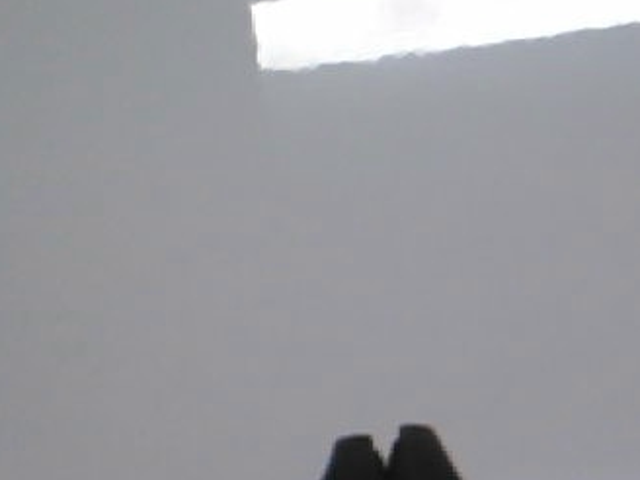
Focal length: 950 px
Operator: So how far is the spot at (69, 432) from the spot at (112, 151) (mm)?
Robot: Looks like 109 millimetres.
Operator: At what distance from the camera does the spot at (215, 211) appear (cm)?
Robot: That's 36.9 centimetres.
